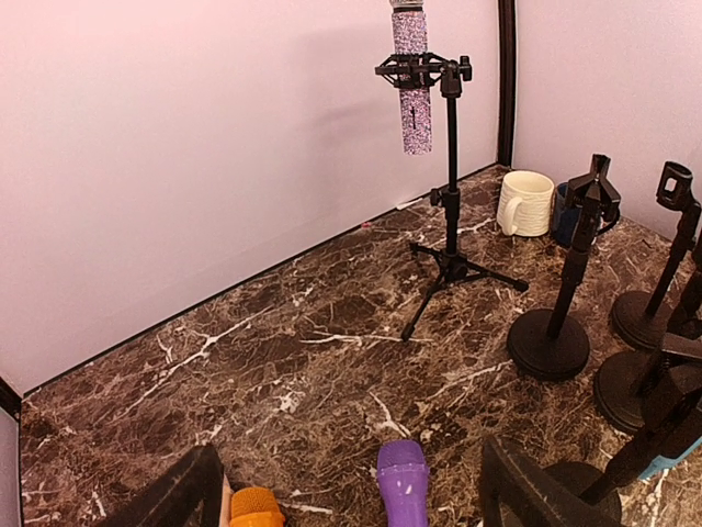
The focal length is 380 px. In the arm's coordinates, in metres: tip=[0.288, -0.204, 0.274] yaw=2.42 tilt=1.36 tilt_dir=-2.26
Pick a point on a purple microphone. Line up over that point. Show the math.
Purple microphone: at (403, 471)
Going straight down, the gripper lands: below the picture
Offset right in the picture ≈ 0.020 m
Offset up in the picture ≈ 0.086 m
Picture right, in the arm's axes = (cos(yaw), sin(yaw)) = (cos(2.42), sin(2.42)) = (-0.751, 0.661)
Picture up, in the arm's axes = (-sin(yaw), cos(yaw)) = (-0.661, -0.751)
Move = offset right * picture right + offset up * picture up = 0.020 * (-0.751, 0.661) + 0.086 * (-0.661, -0.751) = (-0.072, -0.051) m
New position = tip + move = (0.288, -0.204) + (-0.072, -0.051) = (0.216, -0.255) m
Length of the move = sqrt((-0.072)^2 + (-0.051)^2) = 0.088 m
Lined up before the move (within 0.02 m)? 0.088 >= 0.02, so no
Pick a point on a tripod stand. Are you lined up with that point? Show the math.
Tripod stand: at (408, 71)
Going straight down, the gripper lands: below the picture
Offset right in the picture ≈ 0.076 m
Offset up in the picture ≈ 0.398 m
Picture right, in the arm's axes = (cos(yaw), sin(yaw)) = (cos(2.42), sin(2.42)) = (-0.751, 0.661)
Picture up, in the arm's axes = (-sin(yaw), cos(yaw)) = (-0.661, -0.751)
Move = offset right * picture right + offset up * picture up = 0.076 * (-0.751, 0.661) + 0.398 * (-0.661, -0.751) = (-0.320, -0.249) m
New position = tip + move = (0.288, -0.204) + (-0.320, -0.249) = (-0.032, -0.453) m
Length of the move = sqrt((-0.320)^2 + (-0.249)^2) = 0.405 m
Lined up (within 0.02 m)? 0.405 >= 0.02, so no
